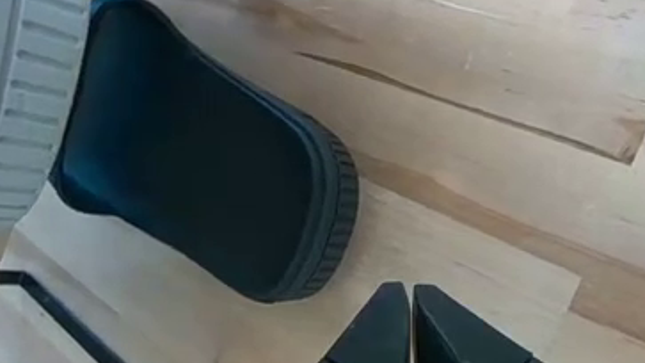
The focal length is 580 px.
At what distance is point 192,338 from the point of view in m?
0.310

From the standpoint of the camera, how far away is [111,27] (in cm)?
30.3

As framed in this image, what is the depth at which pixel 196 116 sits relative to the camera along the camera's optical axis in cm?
28.5

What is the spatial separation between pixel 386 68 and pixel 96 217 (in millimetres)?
209

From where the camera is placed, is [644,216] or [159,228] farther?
[159,228]

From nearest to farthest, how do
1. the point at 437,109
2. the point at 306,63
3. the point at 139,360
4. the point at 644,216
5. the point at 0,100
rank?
the point at 0,100 < the point at 644,216 < the point at 437,109 < the point at 306,63 < the point at 139,360

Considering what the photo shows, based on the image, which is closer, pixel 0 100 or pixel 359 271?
pixel 0 100

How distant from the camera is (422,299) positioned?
97 millimetres

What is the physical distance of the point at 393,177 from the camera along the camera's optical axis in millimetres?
255

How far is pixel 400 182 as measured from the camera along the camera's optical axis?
9.97 inches

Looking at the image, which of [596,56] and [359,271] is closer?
[596,56]

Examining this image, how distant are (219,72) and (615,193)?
180 mm

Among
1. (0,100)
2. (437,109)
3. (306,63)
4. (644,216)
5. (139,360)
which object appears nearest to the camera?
(0,100)

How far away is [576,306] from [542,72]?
0.300ft

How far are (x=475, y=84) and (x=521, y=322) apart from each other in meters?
0.098

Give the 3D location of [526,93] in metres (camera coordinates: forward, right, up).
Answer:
(0.227, 0.081, 0.035)

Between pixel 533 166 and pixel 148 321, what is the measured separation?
22.6 centimetres

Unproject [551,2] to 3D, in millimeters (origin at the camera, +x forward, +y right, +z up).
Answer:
(227, 91, 71)

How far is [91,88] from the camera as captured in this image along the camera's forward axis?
0.313 meters

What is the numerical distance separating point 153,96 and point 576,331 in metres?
0.226

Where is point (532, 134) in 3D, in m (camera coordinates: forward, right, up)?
(0.224, 0.082, 0.018)

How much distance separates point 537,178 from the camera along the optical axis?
0.220m

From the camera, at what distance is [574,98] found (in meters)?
0.216
